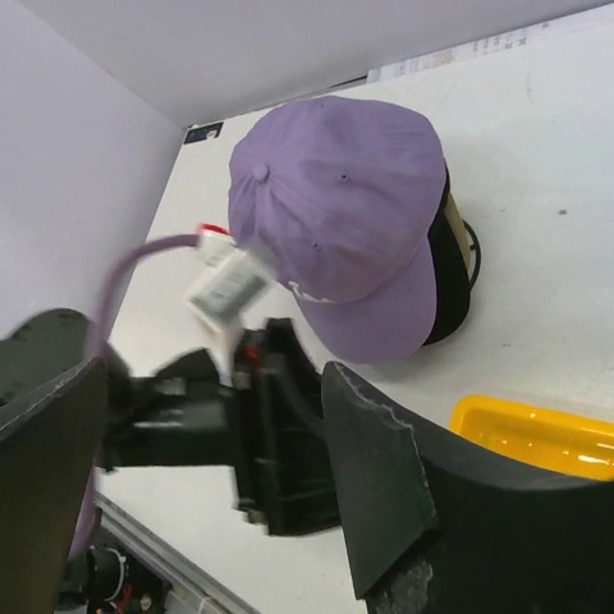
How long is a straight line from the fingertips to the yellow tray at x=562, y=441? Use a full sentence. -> The Euclidean distance from the gripper fingertips to the yellow tray is 38.5 centimetres.
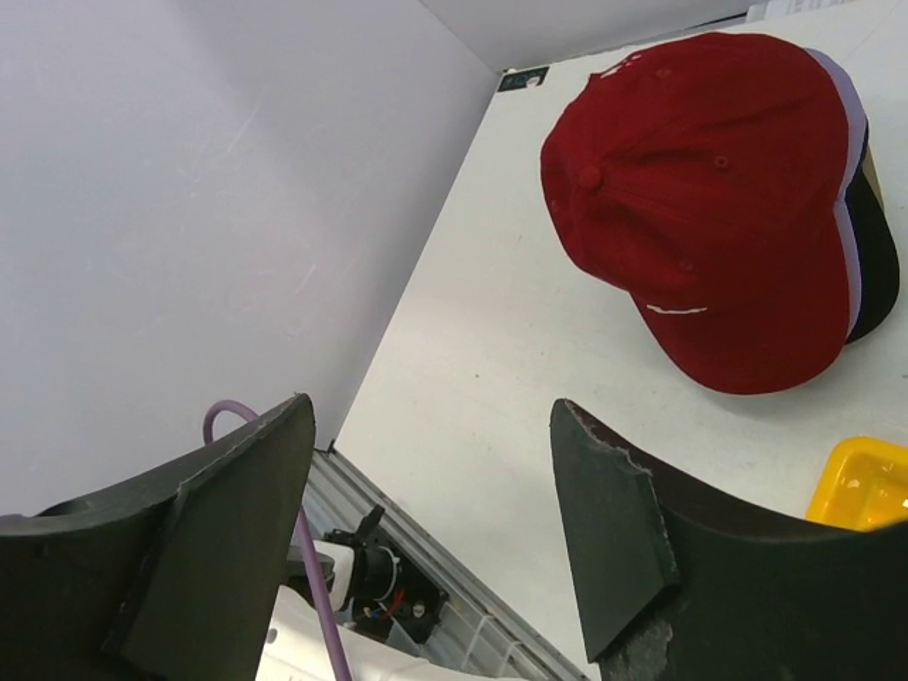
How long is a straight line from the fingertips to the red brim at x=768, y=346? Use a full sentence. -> The Euclidean distance from the gripper fingertips to the red brim is 34.3 centimetres.
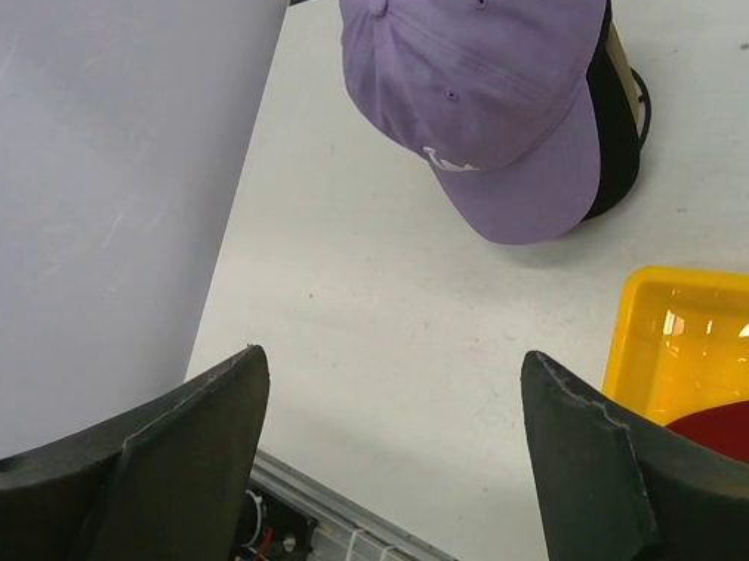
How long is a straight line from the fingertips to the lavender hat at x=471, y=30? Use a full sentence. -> The Euclidean distance from the gripper fingertips to the lavender hat is 27.5 centimetres.
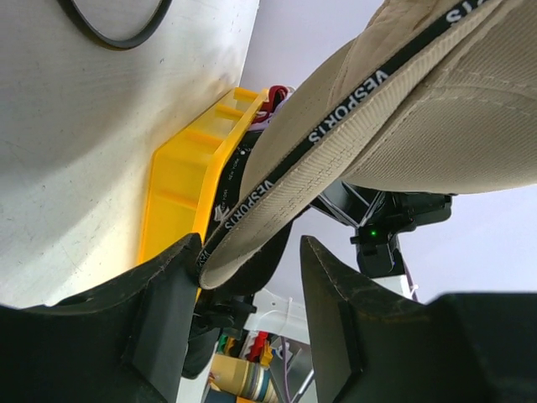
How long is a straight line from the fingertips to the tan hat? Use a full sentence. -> The Euclidean distance from the gripper fingertips to the tan hat is 8.7 centimetres.
